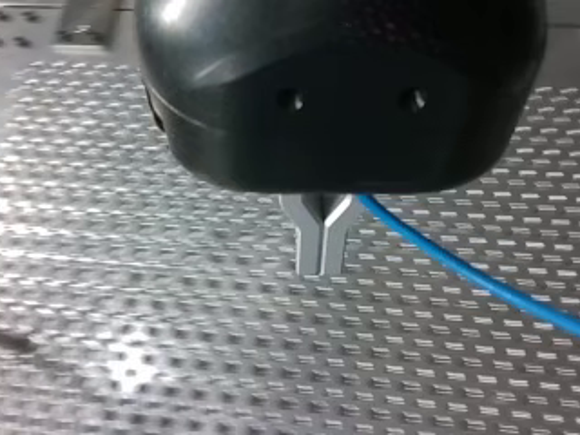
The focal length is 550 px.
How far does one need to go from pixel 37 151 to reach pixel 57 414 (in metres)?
0.218

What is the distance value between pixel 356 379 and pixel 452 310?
0.084 meters

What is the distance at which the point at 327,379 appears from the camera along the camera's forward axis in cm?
37.6

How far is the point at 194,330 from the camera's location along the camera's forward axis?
1.293 ft

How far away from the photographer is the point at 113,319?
1.315ft

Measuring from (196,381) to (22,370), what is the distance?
12.7 centimetres

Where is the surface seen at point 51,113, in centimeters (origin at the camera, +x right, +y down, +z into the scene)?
(-20.7, -9.1, 48.0)

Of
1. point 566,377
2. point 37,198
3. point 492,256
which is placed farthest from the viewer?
point 37,198

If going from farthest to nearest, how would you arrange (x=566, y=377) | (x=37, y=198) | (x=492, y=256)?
1. (x=37, y=198)
2. (x=492, y=256)
3. (x=566, y=377)

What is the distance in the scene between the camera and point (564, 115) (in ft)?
1.484

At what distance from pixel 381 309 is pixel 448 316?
47 mm

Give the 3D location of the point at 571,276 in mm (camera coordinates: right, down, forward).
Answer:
(200, 42, 397)

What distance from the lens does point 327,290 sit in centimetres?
40.2

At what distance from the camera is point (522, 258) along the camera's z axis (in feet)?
1.326

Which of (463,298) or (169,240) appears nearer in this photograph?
(463,298)

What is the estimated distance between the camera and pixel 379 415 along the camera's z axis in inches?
14.44

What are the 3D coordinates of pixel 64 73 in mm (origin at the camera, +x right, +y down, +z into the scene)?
(-203, -129, 496)

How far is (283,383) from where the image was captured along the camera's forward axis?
0.376 metres

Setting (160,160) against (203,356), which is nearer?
(203,356)

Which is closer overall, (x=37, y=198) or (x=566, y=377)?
(x=566, y=377)

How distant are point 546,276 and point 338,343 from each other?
157 millimetres

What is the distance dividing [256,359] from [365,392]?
7.8 cm

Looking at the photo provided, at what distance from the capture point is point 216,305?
40.1 cm
